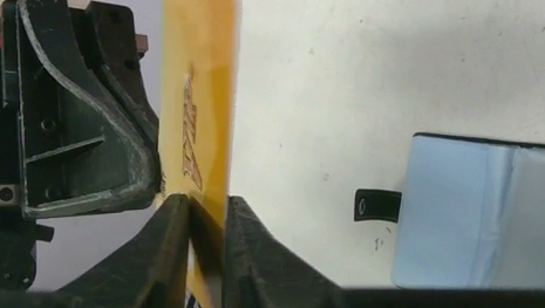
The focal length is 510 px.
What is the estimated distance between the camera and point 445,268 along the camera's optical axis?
12.30 inches

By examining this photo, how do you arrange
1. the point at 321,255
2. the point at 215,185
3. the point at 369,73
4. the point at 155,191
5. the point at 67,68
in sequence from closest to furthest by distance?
1. the point at 215,185
2. the point at 155,191
3. the point at 67,68
4. the point at 369,73
5. the point at 321,255

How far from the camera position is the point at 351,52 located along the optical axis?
0.424 meters

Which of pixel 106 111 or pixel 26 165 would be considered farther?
pixel 26 165

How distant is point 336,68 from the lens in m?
0.440

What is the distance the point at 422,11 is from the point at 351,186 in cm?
14.0

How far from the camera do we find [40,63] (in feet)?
0.709

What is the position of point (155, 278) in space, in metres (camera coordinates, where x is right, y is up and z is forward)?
(-0.019, -0.020, 0.082)

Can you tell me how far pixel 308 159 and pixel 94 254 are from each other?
1.307ft

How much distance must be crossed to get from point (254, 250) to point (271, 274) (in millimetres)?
13

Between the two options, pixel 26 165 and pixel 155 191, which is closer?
pixel 155 191

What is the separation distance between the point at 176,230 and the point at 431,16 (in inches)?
11.43

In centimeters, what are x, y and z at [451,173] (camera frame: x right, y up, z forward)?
(10.7, -1.2, 32.1)

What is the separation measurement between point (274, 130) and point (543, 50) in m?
0.290

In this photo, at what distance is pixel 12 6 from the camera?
0.219 meters

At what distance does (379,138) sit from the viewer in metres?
0.386

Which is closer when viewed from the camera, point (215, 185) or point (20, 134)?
point (215, 185)

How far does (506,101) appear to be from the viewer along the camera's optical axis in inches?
11.60

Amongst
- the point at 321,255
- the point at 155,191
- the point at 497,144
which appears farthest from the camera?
the point at 321,255

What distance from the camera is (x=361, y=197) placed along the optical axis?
353 millimetres

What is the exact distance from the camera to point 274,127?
1.743ft

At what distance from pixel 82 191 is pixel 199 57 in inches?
3.69

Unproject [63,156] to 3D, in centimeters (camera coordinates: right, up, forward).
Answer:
(-8.7, -0.1, 20.3)
